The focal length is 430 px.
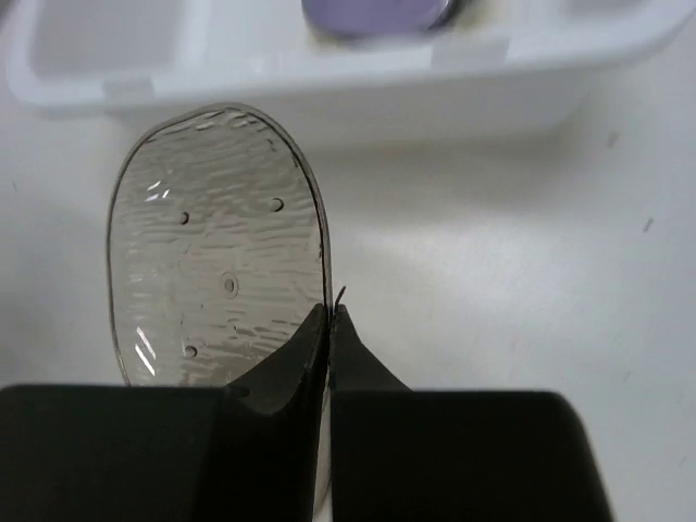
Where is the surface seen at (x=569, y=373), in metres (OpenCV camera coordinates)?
(0.162, 0.078, 0.311)

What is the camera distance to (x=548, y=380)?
0.31 metres

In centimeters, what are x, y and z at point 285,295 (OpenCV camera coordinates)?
(-2.8, 1.2, 18.8)

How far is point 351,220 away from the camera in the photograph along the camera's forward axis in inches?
14.82

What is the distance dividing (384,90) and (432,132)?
0.265 feet

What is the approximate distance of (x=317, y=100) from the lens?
0.842ft

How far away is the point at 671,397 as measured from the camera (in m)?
0.29

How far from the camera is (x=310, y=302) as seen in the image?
184 millimetres

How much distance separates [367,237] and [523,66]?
0.19 meters

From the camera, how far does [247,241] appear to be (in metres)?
0.20

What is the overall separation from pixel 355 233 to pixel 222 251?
0.608 ft

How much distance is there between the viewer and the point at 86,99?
0.28m

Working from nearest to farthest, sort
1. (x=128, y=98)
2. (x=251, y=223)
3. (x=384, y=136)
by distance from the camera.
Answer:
1. (x=251, y=223)
2. (x=128, y=98)
3. (x=384, y=136)

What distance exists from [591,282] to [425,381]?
146mm

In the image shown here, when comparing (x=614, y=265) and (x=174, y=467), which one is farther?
(x=614, y=265)

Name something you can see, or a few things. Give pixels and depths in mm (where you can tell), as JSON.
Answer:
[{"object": "clear plate", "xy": [218, 239]}, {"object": "plastic bin", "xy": [326, 82], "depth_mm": 240}, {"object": "purple plate", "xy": [375, 13]}]

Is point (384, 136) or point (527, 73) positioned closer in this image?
point (527, 73)

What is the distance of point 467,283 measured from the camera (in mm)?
342
